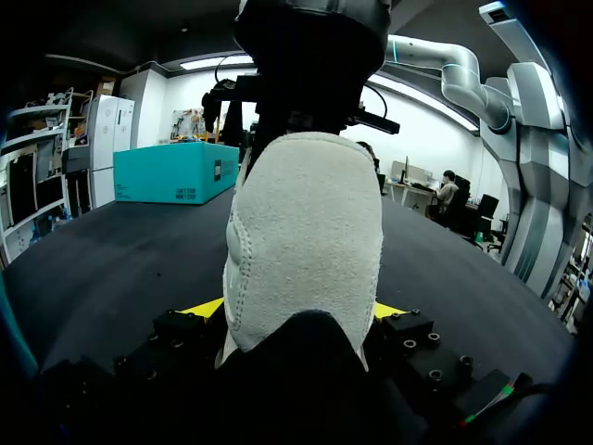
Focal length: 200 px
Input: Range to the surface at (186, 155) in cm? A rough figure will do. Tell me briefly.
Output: The surface at (186, 155) is at a depth of 35 centimeters.
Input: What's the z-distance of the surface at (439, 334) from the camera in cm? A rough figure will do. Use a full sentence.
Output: The distance from the camera to the surface at (439, 334) is 12 centimeters.
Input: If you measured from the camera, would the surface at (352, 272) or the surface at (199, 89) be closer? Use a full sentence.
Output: When the surface at (352, 272) and the surface at (199, 89) are compared by distance to the camera, the closer is the surface at (352, 272).
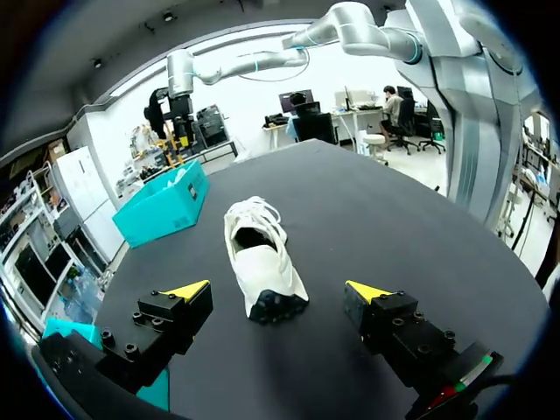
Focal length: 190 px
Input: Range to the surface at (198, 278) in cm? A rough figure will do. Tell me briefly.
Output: The surface at (198, 278) is at a depth of 33 centimeters.
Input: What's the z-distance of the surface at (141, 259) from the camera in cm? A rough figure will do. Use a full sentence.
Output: The distance from the camera to the surface at (141, 259) is 44 centimeters.
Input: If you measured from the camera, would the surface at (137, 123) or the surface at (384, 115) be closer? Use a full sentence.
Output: When the surface at (137, 123) and the surface at (384, 115) are compared by distance to the camera, the closer is the surface at (137, 123).
